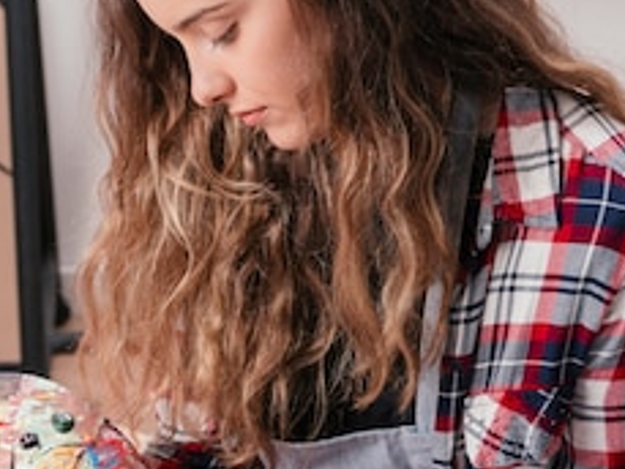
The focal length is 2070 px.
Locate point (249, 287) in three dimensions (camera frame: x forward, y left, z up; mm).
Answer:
(1562, 47, -40)

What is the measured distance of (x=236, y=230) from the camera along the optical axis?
155cm

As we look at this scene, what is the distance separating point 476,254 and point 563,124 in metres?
0.11

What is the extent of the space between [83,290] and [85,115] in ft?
5.60

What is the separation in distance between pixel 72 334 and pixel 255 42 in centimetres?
195

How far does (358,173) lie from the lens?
1454 millimetres

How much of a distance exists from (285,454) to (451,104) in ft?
1.01

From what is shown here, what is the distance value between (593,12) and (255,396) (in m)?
1.83

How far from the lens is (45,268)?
3285 millimetres

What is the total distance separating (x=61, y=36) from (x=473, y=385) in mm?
1913

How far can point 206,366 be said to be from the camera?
1.55 meters

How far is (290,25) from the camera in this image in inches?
55.0

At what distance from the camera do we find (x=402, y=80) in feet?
4.73

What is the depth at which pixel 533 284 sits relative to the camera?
1442mm

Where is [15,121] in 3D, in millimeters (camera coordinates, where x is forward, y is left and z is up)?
(3009, 432, 164)

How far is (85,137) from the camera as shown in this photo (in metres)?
3.33

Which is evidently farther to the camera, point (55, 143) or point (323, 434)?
point (55, 143)

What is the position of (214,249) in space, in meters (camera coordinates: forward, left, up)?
(1.56, 0.07, -0.01)

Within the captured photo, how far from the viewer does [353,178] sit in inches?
57.3

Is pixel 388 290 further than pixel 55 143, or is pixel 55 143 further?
pixel 55 143
